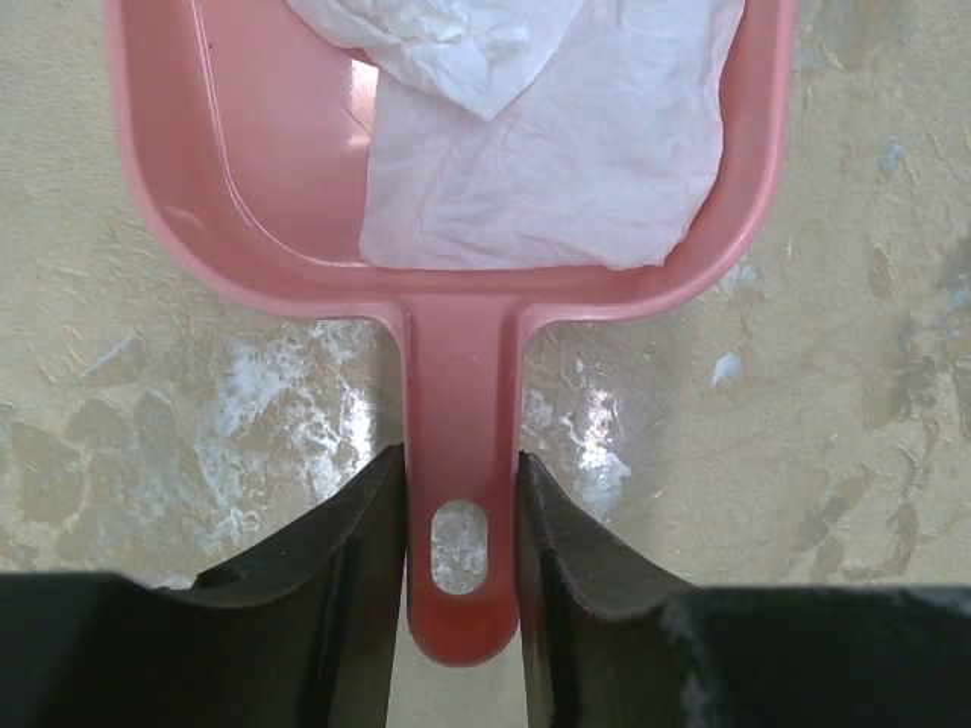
Right now, the pink dustpan is 9.9 cm from the gripper tips.
